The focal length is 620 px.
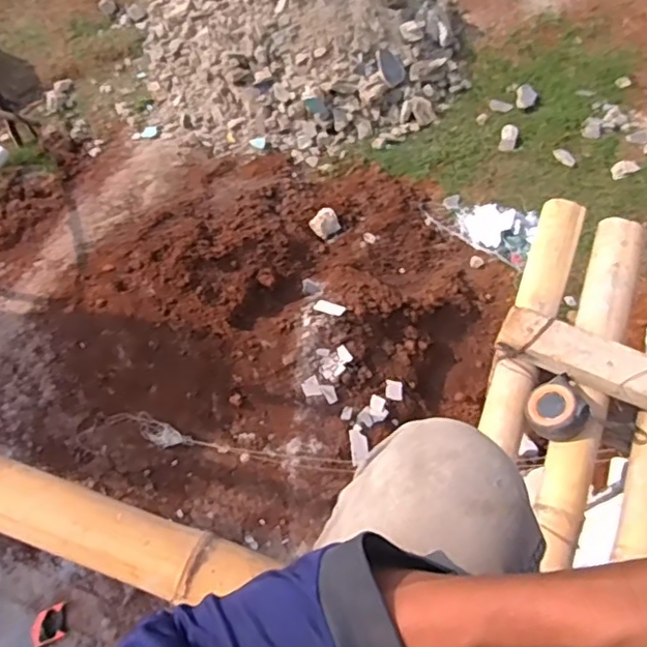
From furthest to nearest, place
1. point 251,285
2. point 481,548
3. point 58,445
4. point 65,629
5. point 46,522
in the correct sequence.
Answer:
point 251,285 → point 58,445 → point 65,629 → point 46,522 → point 481,548

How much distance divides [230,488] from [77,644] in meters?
0.794

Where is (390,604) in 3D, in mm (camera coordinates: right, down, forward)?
(33, 137, 300)

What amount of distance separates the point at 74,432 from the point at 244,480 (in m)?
0.769

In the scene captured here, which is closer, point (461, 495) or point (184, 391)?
point (461, 495)

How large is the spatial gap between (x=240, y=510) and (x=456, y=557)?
2.375 m

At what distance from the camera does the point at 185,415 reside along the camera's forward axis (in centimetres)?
271.8

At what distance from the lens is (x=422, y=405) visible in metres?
2.918

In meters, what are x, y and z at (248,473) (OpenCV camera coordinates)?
(-0.316, 0.639, 2.638)

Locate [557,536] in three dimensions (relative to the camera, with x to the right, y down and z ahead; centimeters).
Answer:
(27.4, 25.1, 72.1)

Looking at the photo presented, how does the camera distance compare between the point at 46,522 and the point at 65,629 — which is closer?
the point at 46,522

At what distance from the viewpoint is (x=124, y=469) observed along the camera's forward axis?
2.599m

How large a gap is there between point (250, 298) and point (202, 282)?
24.4 centimetres

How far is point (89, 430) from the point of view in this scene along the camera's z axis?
2696 millimetres

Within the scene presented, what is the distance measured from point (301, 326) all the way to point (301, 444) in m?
0.534

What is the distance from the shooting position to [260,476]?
2637mm

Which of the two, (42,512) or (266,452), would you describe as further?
(266,452)

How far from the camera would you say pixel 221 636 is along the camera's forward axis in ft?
1.083

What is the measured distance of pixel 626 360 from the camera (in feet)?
2.558

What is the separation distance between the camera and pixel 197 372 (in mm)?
2773

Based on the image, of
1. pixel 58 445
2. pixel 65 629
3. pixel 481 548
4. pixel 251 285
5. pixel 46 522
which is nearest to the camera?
pixel 481 548

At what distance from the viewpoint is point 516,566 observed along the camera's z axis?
0.357 metres

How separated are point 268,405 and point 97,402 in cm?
75.9
